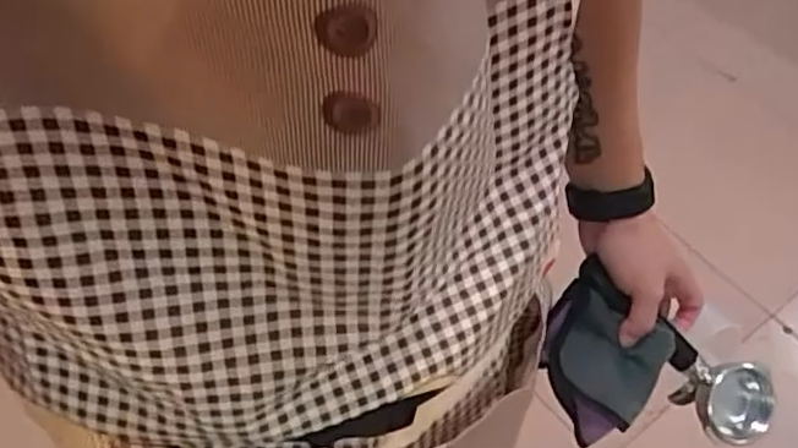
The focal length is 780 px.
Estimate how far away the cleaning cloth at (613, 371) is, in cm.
65.8
